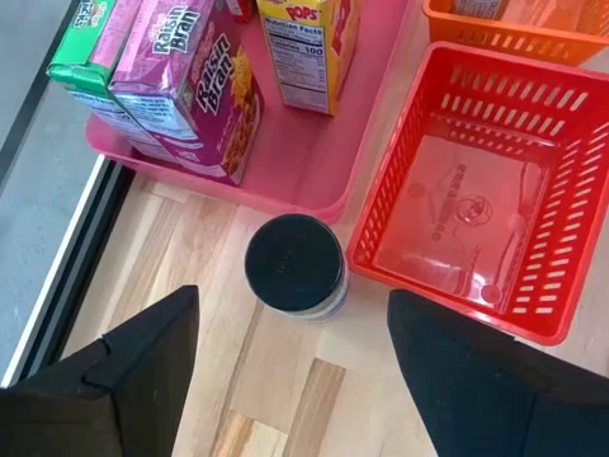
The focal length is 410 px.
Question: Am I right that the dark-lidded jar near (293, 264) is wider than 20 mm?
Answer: yes

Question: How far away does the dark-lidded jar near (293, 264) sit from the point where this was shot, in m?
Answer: approximately 0.182 m

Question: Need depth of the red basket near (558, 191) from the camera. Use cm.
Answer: approximately 25.3 cm

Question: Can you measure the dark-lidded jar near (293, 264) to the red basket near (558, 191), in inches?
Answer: approximately 7.5 in

